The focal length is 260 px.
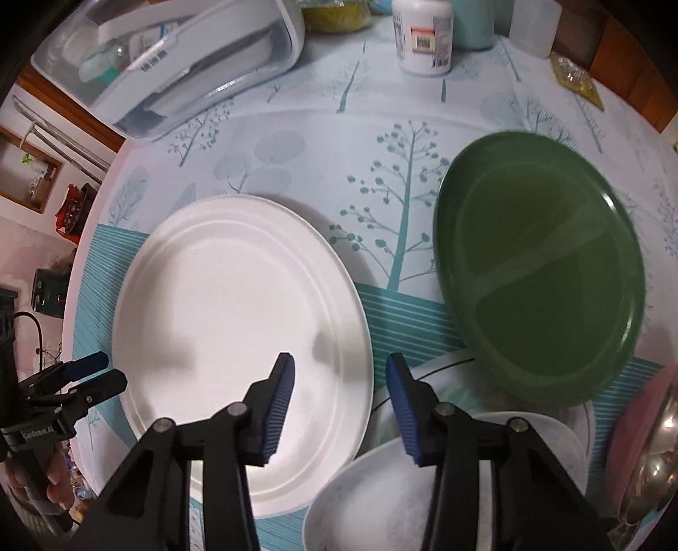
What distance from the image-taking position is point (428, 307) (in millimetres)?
139

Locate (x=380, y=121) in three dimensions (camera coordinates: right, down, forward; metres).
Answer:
(0.031, -0.129, 0.165)

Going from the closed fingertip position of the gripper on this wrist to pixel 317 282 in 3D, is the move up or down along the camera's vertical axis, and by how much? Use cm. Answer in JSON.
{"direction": "up", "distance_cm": 4.2}

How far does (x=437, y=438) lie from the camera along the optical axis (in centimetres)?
6.5

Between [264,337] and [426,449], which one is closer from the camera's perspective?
[426,449]

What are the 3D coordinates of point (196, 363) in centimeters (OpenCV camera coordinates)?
(-10.6, 5.2, 16.5)

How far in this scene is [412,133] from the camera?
0.16 m

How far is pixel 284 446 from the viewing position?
0.464 ft

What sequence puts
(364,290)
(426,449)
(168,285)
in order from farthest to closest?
(168,285)
(364,290)
(426,449)

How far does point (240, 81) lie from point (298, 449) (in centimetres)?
34.0

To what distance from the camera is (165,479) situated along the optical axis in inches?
1.68

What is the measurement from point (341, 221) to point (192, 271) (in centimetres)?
11.9

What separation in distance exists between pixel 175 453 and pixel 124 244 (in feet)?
0.87

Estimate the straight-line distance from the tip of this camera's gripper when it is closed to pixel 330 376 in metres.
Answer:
0.01

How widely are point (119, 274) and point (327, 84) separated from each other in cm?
28.9

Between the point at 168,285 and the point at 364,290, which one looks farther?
the point at 168,285

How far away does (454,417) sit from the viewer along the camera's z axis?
0.07 m

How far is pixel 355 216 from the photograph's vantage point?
15.7 centimetres

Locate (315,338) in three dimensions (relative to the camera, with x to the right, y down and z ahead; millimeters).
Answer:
(-14, 27, 146)

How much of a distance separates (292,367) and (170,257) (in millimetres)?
149

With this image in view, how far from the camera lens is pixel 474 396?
0.410 ft

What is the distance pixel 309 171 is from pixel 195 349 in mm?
154

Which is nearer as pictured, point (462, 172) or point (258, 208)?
point (462, 172)

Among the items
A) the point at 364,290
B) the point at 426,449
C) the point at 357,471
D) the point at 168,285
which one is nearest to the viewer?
the point at 426,449

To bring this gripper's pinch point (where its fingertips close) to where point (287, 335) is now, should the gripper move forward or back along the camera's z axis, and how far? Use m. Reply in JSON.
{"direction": "forward", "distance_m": 0.023}

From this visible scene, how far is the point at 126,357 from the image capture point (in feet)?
0.55

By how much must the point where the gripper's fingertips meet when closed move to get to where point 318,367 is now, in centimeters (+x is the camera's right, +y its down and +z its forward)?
(-1.4, 0.7, 1.4)
